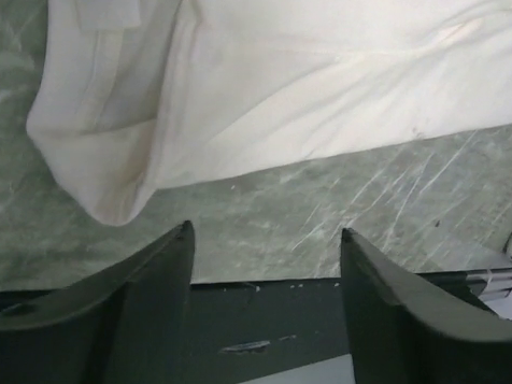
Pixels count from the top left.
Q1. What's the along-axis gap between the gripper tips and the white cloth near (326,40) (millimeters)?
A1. It's 144 mm.

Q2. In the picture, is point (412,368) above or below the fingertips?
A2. Point (412,368) appears below the fingertips in the picture.

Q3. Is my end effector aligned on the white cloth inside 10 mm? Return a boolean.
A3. False

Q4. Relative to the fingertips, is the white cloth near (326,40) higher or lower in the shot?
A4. In the shot, the white cloth near (326,40) appears higher than the fingertips.

